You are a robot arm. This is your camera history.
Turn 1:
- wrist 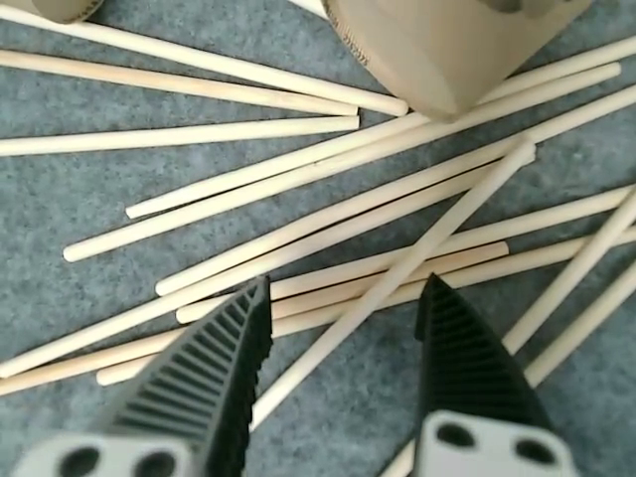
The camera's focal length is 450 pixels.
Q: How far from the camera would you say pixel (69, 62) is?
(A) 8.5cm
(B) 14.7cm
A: (B) 14.7cm
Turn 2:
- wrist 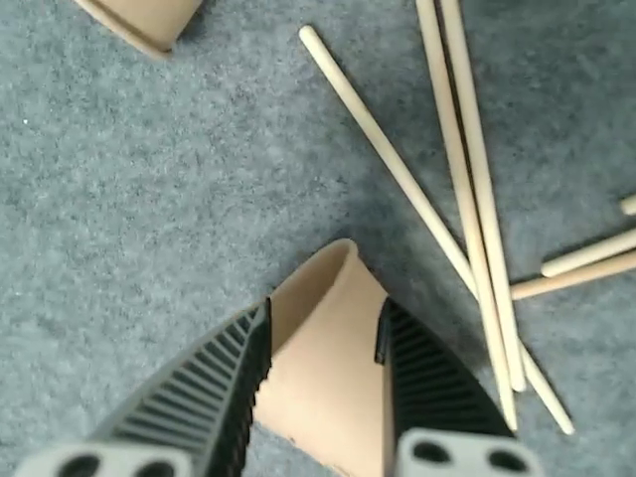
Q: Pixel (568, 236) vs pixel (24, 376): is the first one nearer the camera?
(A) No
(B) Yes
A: (B) Yes
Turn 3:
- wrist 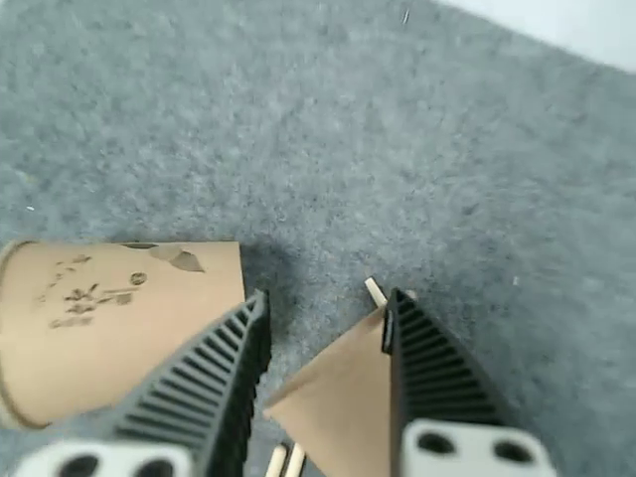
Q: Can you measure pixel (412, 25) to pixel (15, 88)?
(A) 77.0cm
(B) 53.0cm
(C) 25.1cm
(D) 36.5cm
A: (C) 25.1cm
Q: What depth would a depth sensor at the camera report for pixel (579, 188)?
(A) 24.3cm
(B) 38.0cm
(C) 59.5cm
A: (A) 24.3cm
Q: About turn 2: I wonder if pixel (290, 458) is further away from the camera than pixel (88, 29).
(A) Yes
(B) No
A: (A) Yes
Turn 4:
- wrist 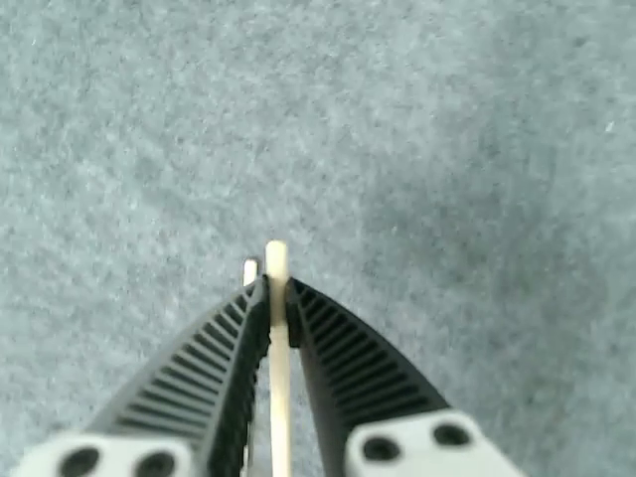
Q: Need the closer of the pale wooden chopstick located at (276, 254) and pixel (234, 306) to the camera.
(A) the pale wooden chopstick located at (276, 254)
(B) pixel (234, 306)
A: (B) pixel (234, 306)
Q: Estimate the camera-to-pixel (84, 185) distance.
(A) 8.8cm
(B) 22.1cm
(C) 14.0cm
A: (B) 22.1cm
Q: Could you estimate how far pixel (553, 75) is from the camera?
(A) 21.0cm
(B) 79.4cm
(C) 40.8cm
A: (A) 21.0cm
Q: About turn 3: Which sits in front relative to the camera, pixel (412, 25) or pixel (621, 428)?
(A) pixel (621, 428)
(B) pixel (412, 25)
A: (A) pixel (621, 428)
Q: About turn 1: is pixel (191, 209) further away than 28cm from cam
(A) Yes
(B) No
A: (B) No
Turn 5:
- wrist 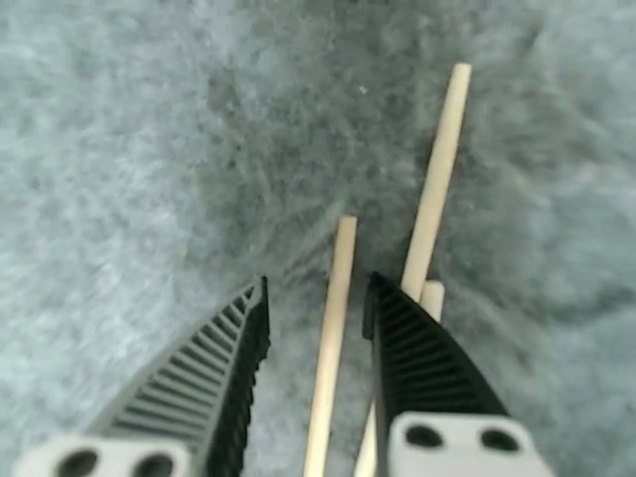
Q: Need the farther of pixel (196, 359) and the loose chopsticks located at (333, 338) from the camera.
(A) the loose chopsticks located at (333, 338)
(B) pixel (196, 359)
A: (A) the loose chopsticks located at (333, 338)
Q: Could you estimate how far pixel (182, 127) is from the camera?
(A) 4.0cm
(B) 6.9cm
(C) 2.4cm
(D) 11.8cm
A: (D) 11.8cm
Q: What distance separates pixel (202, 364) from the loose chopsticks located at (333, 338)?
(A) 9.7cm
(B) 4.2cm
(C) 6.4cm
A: (B) 4.2cm
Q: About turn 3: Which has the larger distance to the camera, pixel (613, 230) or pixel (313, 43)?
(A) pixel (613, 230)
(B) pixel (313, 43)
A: (B) pixel (313, 43)
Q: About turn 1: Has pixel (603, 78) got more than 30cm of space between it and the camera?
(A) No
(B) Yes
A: (A) No
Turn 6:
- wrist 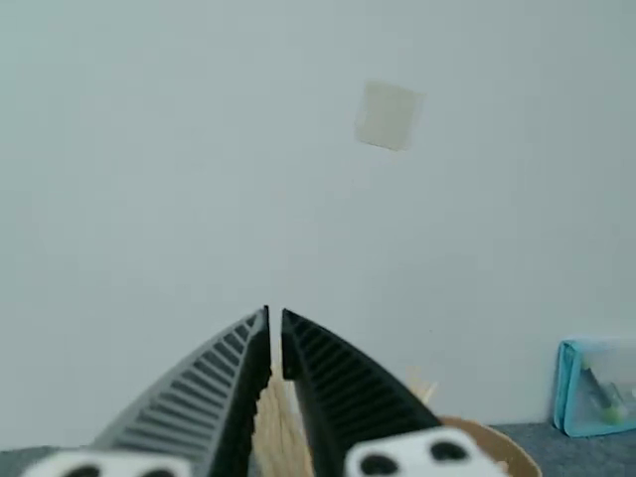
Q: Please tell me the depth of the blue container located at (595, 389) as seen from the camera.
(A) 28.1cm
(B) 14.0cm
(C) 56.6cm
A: (C) 56.6cm
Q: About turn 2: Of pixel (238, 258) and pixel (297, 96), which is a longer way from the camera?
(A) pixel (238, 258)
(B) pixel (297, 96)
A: (A) pixel (238, 258)
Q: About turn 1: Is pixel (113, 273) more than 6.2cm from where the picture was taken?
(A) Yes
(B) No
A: (A) Yes
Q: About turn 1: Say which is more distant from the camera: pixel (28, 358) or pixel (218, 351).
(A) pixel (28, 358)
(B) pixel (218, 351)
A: (A) pixel (28, 358)
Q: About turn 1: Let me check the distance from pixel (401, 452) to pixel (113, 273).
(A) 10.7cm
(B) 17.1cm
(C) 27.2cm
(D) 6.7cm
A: (A) 10.7cm
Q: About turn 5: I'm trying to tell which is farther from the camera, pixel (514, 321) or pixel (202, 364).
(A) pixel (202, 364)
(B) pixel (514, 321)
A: (B) pixel (514, 321)
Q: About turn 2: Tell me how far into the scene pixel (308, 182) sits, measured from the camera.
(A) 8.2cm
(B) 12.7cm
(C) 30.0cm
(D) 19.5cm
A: (D) 19.5cm
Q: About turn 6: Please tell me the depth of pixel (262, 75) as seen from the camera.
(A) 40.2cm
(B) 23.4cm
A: (A) 40.2cm
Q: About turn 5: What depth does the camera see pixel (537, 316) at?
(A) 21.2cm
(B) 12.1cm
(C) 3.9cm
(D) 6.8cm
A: (B) 12.1cm
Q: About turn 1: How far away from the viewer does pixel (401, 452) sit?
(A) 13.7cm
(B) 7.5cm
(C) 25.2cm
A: (A) 13.7cm
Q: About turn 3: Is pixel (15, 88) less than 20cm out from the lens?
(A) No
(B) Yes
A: (A) No
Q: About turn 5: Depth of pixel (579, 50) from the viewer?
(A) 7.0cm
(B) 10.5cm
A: (B) 10.5cm
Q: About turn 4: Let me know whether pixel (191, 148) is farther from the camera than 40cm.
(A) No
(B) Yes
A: (A) No
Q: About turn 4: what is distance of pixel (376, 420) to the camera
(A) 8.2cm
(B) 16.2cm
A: (A) 8.2cm
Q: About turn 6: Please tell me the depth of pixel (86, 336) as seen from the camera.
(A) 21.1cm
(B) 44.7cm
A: (B) 44.7cm
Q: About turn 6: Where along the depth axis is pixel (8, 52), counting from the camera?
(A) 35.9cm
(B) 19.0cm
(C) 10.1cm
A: (A) 35.9cm
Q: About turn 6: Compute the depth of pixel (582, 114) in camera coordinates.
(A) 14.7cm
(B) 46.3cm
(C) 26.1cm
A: (B) 46.3cm
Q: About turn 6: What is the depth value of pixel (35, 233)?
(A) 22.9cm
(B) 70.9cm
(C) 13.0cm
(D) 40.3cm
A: (D) 40.3cm
